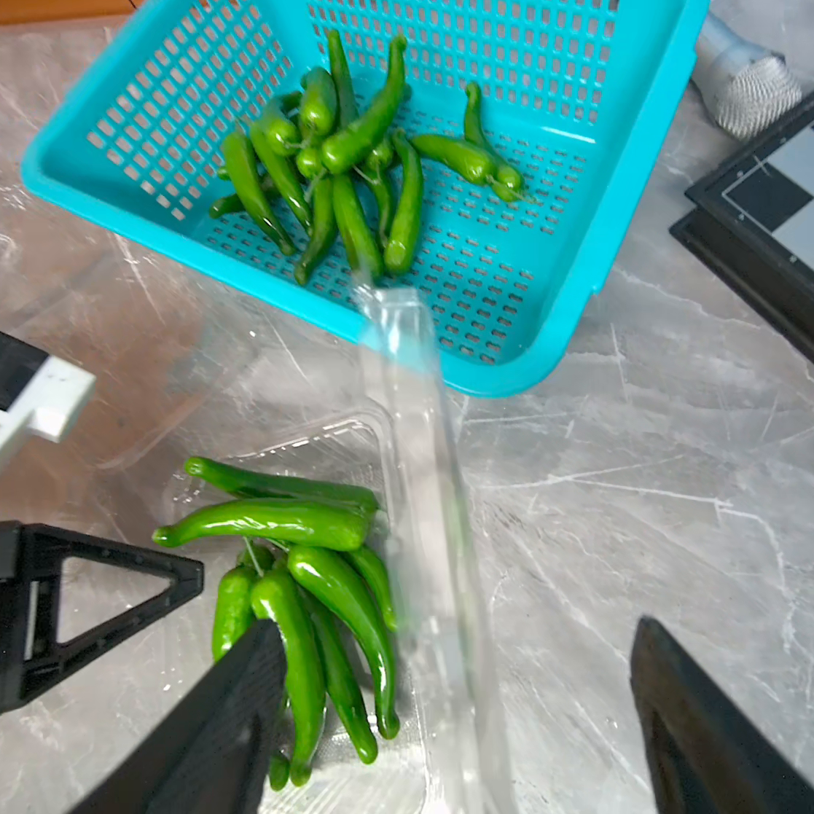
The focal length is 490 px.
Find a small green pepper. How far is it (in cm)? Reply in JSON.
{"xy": [276, 600], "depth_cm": 23.8}
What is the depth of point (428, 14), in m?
0.35
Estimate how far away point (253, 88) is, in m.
0.40
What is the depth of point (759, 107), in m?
0.32
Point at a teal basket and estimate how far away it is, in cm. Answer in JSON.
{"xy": [568, 25], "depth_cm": 31.5}
